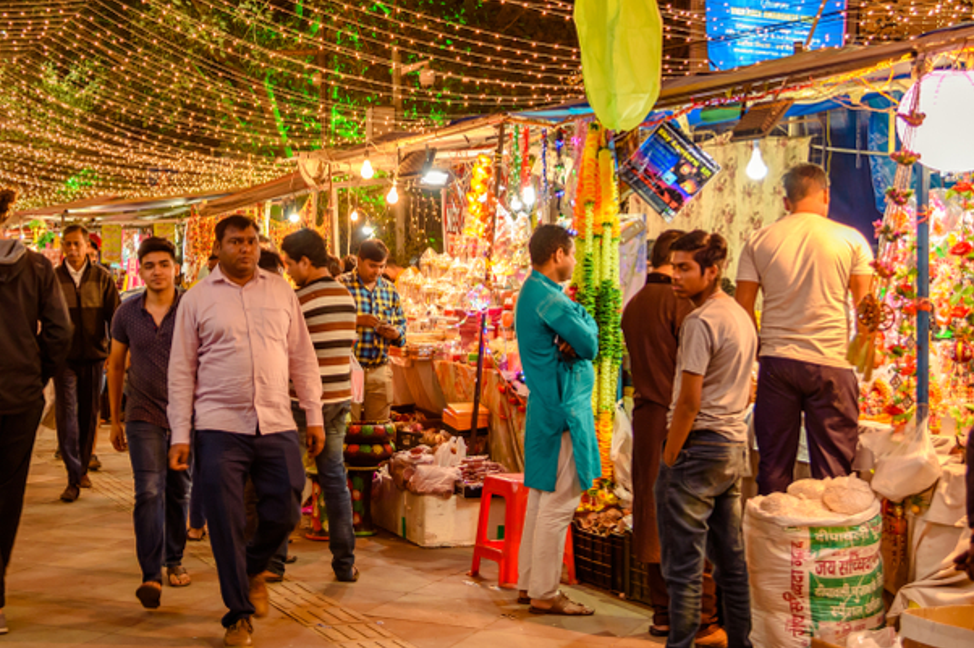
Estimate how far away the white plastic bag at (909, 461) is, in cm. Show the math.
Endpoints: (911, 421), (911, 494)
Actual size ≈ 30.9 cm
Apparent size = 494 - 421 = 73 px
Focal length ≈ 1250 px
Depth = focal length * actual size / apparent size = 1250 * 30.9 / 73 = 529.1 cm
